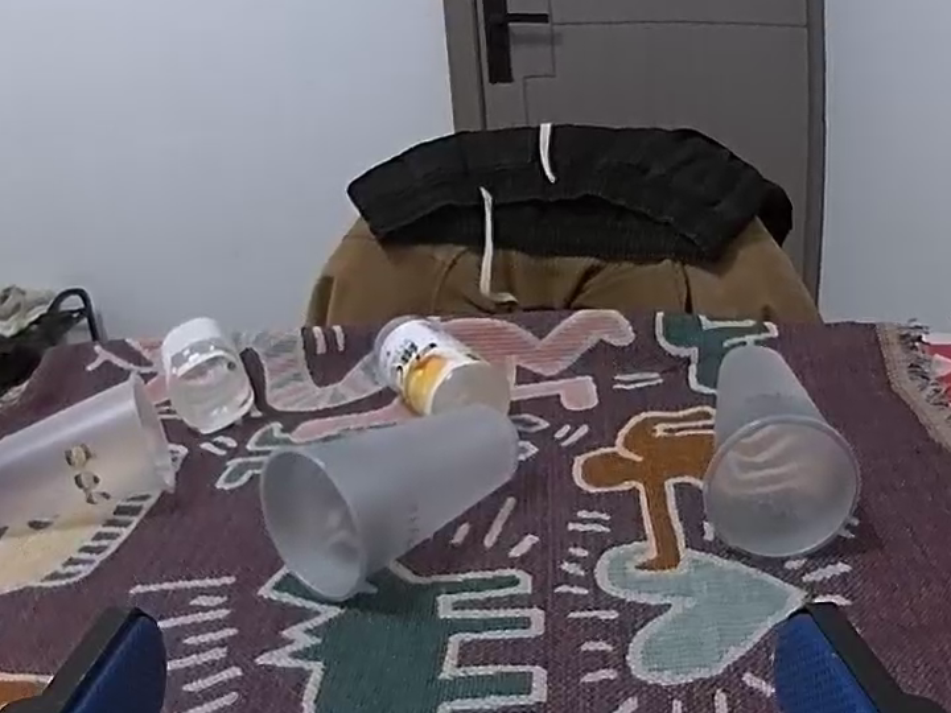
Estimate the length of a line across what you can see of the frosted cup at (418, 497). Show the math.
Real span ≈ 15.4 cm
Endpoints: (271, 535), (513, 474)
Span in pixels = √((513 - 271)² + (535 - 474)²) = 250 px
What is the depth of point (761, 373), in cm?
50.2
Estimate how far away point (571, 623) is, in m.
0.399
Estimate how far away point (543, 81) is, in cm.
177.4
